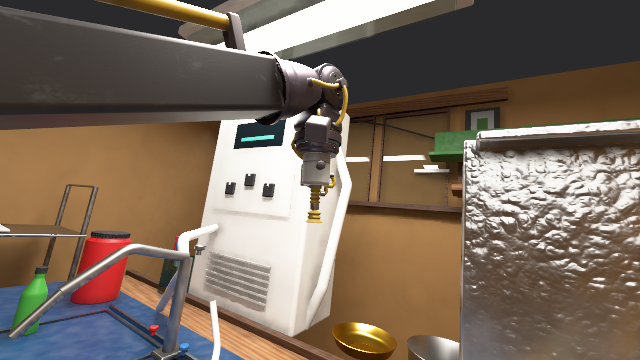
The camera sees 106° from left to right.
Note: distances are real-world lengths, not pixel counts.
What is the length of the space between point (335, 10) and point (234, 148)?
910 millimetres

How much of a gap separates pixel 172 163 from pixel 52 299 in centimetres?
259.4

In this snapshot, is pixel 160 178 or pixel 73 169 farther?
pixel 160 178

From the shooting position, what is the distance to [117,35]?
17.2 cm

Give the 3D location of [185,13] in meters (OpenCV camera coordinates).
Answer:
(-0.125, -0.155, 0.228)

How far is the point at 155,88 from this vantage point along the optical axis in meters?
0.188

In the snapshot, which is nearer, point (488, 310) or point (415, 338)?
point (488, 310)

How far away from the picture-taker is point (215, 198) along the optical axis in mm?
1413

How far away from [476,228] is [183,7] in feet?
2.455

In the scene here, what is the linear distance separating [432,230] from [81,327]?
2091mm

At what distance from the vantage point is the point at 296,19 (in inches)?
53.04

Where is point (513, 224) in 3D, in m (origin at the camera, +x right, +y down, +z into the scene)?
(0.487, 0.112, 0.616)

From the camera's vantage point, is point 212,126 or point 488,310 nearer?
point 488,310

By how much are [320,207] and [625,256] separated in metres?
0.936

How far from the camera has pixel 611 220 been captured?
0.534 m

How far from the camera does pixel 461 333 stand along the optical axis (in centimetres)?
62.5

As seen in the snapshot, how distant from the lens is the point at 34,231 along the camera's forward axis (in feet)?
4.914

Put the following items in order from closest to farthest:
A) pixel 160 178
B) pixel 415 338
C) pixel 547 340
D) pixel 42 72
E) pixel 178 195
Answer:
1. pixel 42 72
2. pixel 547 340
3. pixel 415 338
4. pixel 160 178
5. pixel 178 195

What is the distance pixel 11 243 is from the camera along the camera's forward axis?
73.01 inches

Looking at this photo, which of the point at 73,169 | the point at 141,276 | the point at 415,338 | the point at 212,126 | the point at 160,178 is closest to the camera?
the point at 415,338

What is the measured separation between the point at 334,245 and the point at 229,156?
0.791m

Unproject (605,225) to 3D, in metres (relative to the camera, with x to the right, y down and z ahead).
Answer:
(0.626, 0.100, 0.537)

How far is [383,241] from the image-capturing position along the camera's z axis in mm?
2143
